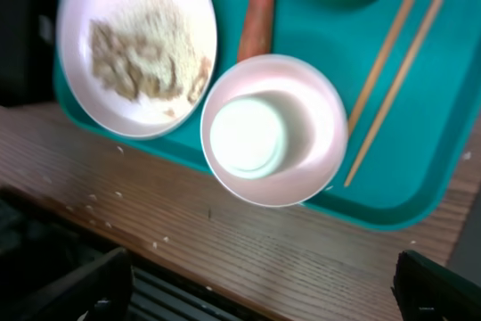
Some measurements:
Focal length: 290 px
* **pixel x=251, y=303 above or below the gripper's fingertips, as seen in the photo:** below
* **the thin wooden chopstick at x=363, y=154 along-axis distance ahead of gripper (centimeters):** 16
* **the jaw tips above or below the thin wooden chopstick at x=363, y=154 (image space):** below
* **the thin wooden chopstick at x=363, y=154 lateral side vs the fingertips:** right
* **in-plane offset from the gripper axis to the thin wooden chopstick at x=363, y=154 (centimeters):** 9 to the right, 3 down
